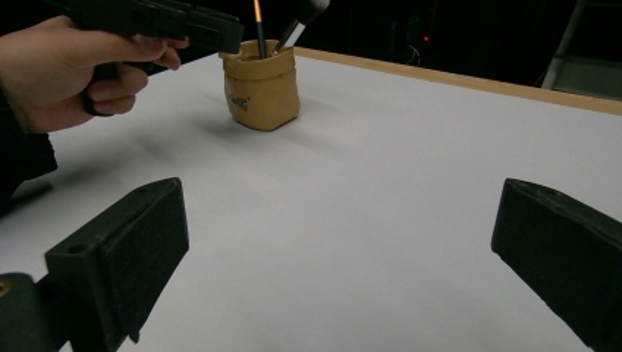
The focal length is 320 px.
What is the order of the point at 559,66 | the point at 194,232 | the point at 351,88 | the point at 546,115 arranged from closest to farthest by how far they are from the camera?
1. the point at 194,232
2. the point at 546,115
3. the point at 351,88
4. the point at 559,66

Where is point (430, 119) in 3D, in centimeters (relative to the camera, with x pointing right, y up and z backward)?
(12.8, 6.0, -33.9)

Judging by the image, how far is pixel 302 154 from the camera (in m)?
0.302

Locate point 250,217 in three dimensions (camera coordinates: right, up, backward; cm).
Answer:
(-4.5, -3.1, -23.8)

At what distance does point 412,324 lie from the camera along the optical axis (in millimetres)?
164

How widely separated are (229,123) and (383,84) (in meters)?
0.211

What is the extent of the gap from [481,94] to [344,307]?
32.4 cm

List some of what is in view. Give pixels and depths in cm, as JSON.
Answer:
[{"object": "pot", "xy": [263, 88], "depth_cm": 31.8}]

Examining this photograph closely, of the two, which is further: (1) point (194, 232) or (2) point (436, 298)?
(1) point (194, 232)

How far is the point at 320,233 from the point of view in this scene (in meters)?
0.219

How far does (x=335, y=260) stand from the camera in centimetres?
20.1

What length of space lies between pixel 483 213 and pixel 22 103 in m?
0.341

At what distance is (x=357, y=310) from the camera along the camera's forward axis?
17.3 cm

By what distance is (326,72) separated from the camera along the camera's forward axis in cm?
48.2

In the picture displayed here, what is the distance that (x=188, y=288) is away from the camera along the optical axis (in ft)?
0.632

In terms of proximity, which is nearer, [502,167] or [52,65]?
[52,65]

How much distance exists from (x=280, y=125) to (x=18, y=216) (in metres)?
0.242

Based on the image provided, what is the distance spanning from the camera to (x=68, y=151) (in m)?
0.339
